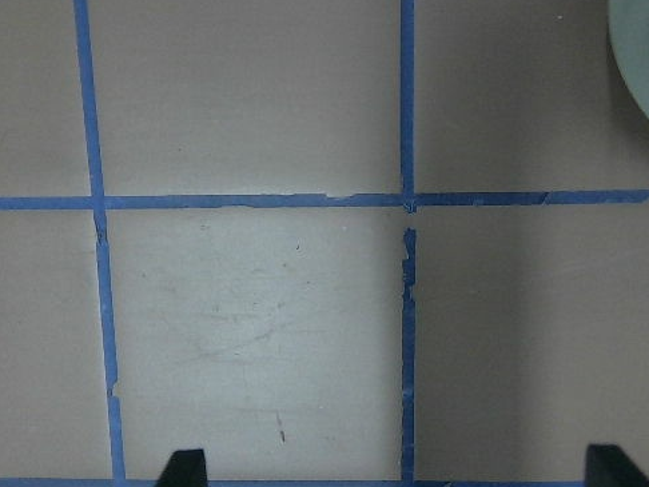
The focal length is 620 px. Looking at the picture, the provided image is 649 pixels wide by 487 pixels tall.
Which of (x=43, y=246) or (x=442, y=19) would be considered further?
(x=43, y=246)

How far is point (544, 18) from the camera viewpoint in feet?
1.433

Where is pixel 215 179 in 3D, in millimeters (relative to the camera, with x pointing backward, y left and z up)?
(-471, 82, 48)

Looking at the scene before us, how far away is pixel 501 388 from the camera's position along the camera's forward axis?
488mm

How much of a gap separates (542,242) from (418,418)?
0.170 meters

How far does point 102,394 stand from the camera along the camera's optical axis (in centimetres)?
50.8

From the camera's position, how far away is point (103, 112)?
1.533ft

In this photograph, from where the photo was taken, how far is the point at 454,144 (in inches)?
17.97

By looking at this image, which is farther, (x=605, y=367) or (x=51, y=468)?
(x=51, y=468)

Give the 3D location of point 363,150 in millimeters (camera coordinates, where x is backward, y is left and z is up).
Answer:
(-461, -29, 70)

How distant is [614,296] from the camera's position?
47.0cm

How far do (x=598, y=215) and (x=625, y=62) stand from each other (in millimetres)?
118

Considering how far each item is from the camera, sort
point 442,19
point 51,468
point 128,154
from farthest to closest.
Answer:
point 51,468 → point 128,154 → point 442,19

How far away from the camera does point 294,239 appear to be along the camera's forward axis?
18.69 inches

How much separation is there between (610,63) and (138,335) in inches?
16.21

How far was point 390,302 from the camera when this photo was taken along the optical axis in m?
0.480

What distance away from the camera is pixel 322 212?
1.543 ft

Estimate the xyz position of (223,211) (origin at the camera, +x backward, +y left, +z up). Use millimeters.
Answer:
(-474, 77, 24)

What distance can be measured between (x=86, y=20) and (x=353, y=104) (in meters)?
0.204

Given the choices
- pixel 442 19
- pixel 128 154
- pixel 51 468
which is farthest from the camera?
pixel 51 468

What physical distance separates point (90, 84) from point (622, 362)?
18.07 inches

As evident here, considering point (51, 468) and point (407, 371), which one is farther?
point (51, 468)

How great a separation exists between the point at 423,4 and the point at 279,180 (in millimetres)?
164
